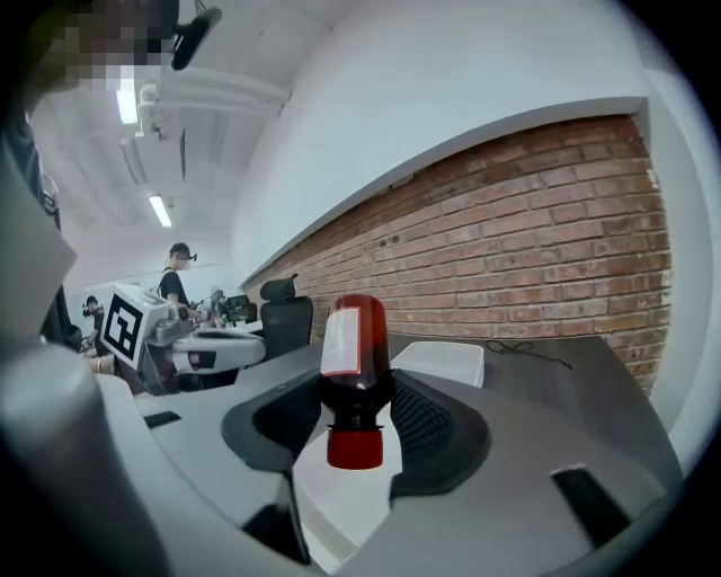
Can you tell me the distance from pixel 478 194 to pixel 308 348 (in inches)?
41.16

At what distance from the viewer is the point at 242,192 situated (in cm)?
244.7

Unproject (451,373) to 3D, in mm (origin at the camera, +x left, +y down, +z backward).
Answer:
(-194, 181, -310)

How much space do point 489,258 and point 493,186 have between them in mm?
256

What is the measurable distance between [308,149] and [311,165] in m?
0.151

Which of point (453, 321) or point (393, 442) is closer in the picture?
point (393, 442)

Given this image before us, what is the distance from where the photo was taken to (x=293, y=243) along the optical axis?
52.33 inches

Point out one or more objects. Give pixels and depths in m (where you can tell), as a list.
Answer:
- bottle [355,360]: 0.091 m
- brick wall [531,237]

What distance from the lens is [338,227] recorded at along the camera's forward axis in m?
1.025

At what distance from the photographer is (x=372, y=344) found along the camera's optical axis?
0.098m

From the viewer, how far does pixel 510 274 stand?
18.28 inches

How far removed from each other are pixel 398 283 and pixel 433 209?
0.363 metres

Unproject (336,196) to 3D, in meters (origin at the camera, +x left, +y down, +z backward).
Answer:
(0.113, -0.459, -0.797)

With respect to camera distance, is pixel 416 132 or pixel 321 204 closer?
pixel 416 132

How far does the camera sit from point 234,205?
314.2 cm

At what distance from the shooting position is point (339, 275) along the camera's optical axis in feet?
3.594

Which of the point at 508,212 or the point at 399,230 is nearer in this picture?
the point at 508,212

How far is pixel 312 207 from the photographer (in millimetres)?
957
